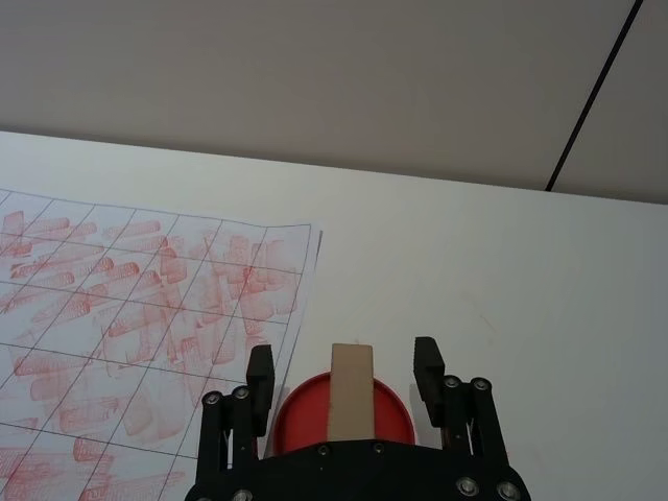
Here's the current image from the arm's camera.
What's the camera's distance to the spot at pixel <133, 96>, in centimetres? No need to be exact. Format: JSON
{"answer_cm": 33}
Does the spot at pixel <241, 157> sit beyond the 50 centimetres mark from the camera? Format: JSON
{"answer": false}
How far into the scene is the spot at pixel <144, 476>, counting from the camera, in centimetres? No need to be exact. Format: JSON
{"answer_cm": 19}
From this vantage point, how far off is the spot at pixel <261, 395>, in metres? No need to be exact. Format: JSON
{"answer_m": 0.15}
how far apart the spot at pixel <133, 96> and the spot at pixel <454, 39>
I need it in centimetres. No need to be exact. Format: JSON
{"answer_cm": 25}
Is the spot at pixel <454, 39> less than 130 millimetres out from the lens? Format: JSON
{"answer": false}
